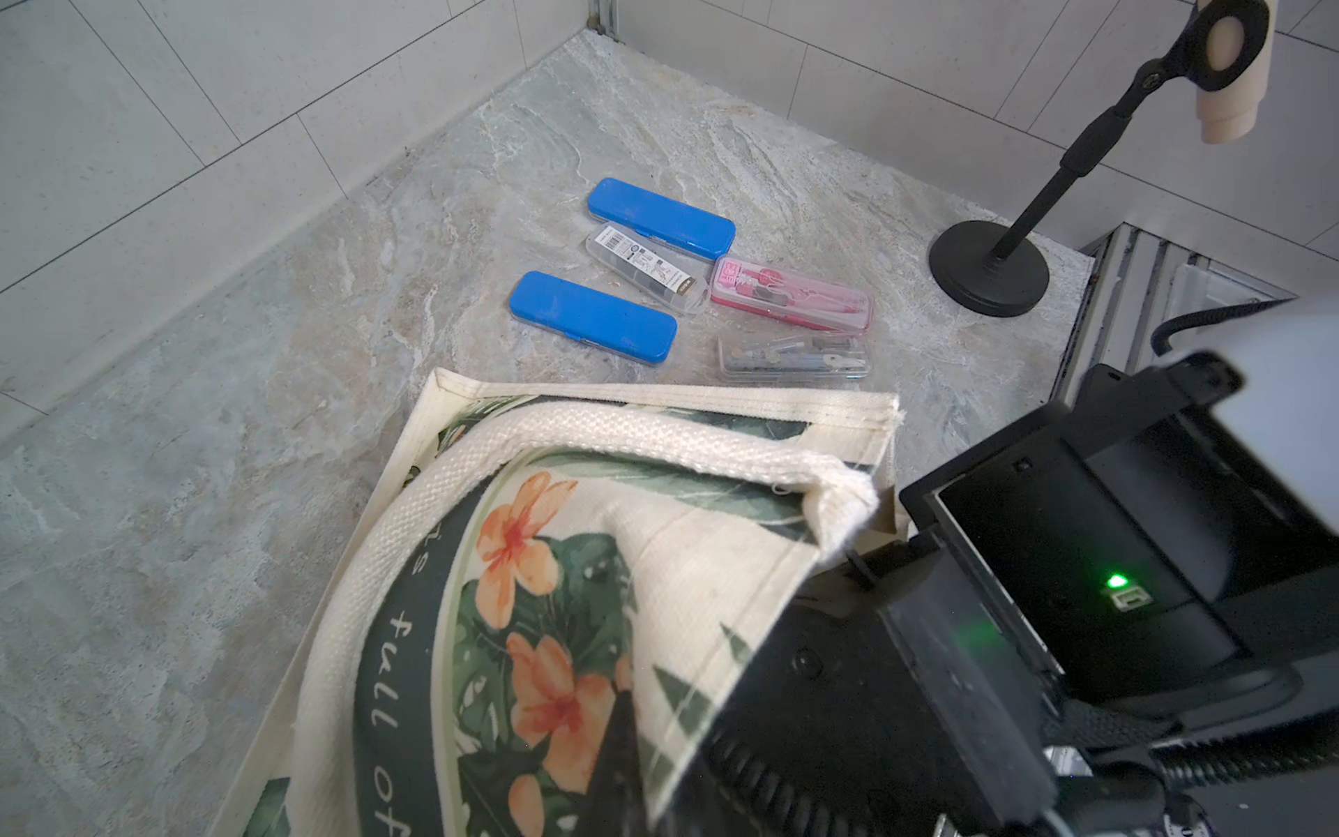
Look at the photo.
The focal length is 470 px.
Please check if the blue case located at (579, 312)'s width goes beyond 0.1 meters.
no
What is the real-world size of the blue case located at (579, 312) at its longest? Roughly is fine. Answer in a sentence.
I'd say 0.16 meters.
